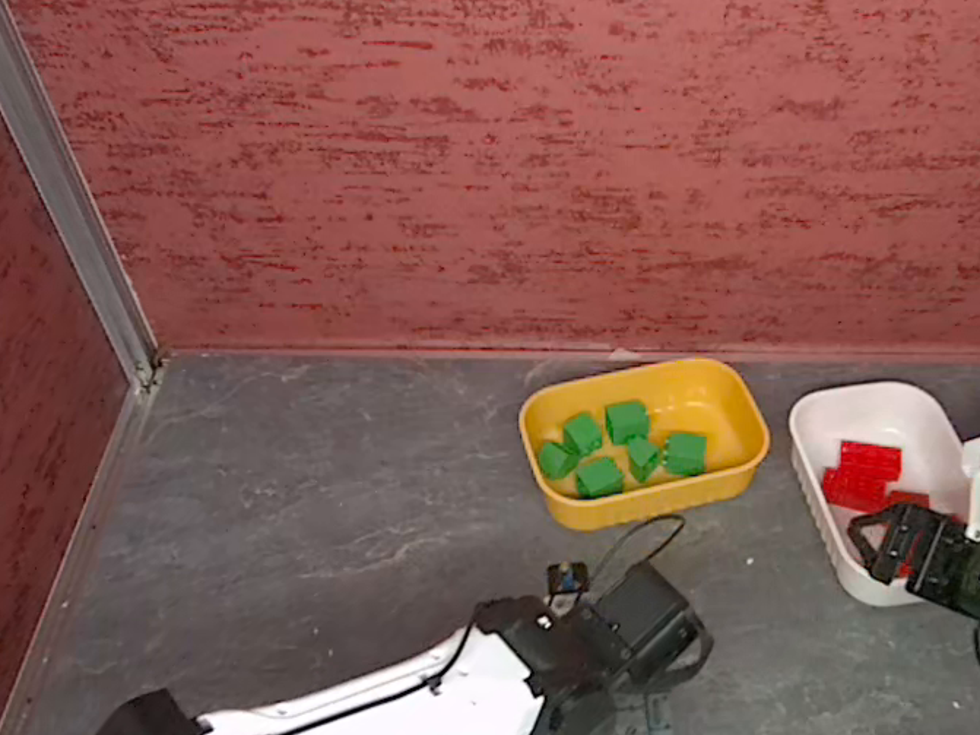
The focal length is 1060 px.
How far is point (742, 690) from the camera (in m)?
0.98
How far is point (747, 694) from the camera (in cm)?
97.4
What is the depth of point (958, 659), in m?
1.00
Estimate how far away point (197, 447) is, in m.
1.16
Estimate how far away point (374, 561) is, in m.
1.06
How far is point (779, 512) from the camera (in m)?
1.10
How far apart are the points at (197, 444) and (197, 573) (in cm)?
17.3
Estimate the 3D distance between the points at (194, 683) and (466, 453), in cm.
35.8
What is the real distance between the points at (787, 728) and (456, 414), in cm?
50.2
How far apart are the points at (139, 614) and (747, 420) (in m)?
0.64
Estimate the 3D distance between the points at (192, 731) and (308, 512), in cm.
65.1
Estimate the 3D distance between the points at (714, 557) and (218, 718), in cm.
65.9
